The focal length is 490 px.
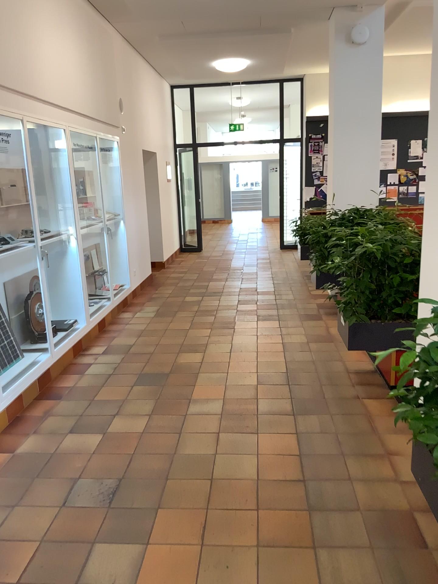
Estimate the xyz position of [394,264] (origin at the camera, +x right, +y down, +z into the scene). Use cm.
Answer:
(129, -15, 354)

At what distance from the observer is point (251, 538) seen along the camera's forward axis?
7.31 feet

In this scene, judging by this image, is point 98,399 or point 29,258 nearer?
point 98,399

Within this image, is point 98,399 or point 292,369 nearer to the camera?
point 98,399

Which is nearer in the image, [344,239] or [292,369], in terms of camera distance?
[344,239]

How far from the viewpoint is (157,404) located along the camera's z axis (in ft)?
11.8

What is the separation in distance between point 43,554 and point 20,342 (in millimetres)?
2330

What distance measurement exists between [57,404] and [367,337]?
238cm

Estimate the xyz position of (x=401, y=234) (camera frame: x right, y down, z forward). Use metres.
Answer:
(1.37, -0.38, 3.63)

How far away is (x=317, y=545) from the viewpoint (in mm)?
2168

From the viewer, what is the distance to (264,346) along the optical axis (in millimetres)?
4652

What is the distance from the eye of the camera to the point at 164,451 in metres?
2.96

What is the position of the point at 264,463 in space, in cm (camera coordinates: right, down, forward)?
(27, 102, 281)

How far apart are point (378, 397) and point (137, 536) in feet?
6.69

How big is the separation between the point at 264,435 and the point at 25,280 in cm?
265

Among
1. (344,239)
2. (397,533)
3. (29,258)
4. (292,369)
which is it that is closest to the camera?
(397,533)

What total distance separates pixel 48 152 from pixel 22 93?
1051 mm

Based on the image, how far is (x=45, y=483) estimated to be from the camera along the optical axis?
2.69m

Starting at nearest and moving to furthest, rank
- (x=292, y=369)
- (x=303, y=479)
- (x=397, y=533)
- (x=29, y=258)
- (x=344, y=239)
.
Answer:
(x=397, y=533) < (x=303, y=479) < (x=344, y=239) < (x=292, y=369) < (x=29, y=258)

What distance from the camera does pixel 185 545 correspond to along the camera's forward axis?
2.20m

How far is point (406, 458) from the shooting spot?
106 inches

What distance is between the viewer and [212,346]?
474 cm

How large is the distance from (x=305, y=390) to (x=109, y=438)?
4.90ft
